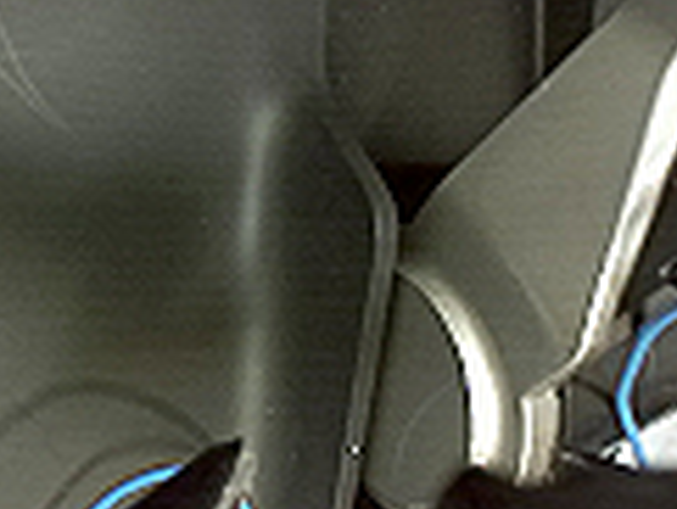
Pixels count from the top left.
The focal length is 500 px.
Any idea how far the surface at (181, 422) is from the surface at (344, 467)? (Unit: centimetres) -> The distance is about 7 centimetres.
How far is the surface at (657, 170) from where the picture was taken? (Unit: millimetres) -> 145 millimetres or so.
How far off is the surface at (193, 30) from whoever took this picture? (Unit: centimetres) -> Somewhere near 17 centimetres.
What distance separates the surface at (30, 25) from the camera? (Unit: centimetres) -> 14 centimetres, roughly.
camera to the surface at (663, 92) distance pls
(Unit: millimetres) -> Maybe 143 millimetres.
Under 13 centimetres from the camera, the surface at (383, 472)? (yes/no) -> No.
